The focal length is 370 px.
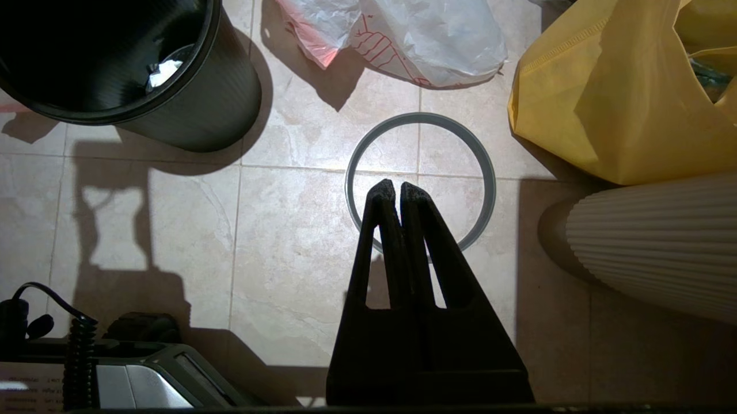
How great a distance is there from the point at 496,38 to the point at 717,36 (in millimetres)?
259

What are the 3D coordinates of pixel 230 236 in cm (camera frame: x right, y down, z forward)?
(-23.1, 5.0, 62.3)

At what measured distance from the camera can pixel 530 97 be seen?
572 mm

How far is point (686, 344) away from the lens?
0.619 m

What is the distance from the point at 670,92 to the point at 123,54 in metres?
0.696

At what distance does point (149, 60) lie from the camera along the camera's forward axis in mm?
605

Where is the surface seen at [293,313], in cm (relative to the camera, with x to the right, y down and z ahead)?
(-12.2, 17.9, 61.4)

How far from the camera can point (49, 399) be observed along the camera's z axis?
359 millimetres

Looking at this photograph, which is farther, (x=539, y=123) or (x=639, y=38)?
(x=539, y=123)

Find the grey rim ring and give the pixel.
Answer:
[420, 177]

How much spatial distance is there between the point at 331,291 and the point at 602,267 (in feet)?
1.315

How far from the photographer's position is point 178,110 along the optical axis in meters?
0.415

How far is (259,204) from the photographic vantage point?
2.060 feet

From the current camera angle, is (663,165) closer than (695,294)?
No

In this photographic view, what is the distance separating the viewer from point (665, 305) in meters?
0.441

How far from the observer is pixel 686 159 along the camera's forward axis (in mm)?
380

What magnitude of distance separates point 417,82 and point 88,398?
60.7cm

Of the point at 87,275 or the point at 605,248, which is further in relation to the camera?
the point at 87,275
